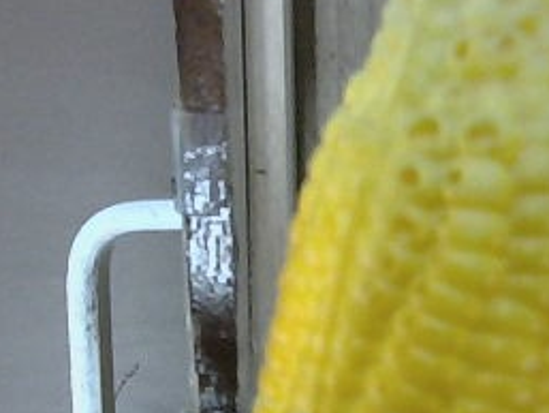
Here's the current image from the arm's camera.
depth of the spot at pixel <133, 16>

Depth: 390 millimeters.

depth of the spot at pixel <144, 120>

Depth: 393 millimeters.

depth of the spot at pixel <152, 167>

Depth: 394 millimeters.

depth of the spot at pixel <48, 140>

Depth: 395 millimeters.

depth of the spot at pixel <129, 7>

Depth: 390 millimeters.

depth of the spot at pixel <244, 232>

Depth: 216 millimeters.

